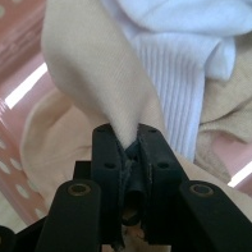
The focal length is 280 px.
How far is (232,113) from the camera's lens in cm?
15.7

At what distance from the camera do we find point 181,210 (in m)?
0.07

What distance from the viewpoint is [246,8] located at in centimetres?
14.2

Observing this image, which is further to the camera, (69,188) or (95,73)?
(95,73)

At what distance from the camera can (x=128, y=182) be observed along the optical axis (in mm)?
90

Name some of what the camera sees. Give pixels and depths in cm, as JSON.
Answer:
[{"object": "white ribbed cloth", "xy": [172, 87], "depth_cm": 14.7}]

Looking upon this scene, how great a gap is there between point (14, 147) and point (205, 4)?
129 millimetres

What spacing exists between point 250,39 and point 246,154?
0.216ft

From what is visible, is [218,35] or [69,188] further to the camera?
[218,35]

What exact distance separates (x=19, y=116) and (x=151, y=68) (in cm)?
8.5

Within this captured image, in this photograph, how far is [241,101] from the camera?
151 millimetres

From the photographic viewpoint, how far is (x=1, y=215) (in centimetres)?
16.5

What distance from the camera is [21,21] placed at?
6.62 inches

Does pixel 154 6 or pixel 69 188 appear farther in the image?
pixel 154 6

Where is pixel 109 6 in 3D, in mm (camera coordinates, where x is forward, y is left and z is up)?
(164, 10, 70)

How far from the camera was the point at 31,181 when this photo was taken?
0.14m

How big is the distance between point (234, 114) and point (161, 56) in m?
0.05

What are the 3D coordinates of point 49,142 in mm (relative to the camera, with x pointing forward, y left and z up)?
(155, 44, -9)
